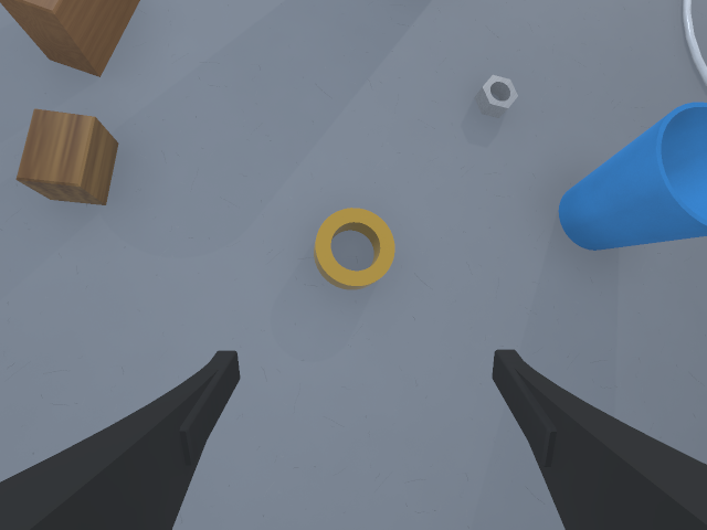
In the end effector's own frame, reaching the roll of tape at <367, 229> takes a move of 0.002 m to the right, 0.007 m up and 0.155 m forward.
The lateral move that lines the hand up with the cup at <643, 189> is 0.157 m to the right.
Relative to the fingertips, the closer of the nut at <499, 91> and the block at <67, 157> is the block.
The hand-frame displacement from the fingertips to the spot at pixel <78, 0> is 0.165 m to the left, 0.140 m up and 0.156 m forward.
Relative to the end effector, the spot at pixel <549, 320> falls on the right.
Relative to the jaws, the side-to-side position of the spot at pixel <516, 87> is 0.124 m to the right.
The cup at <643, 189> lies ahead of the gripper tips, along the gripper axis, by 0.128 m.
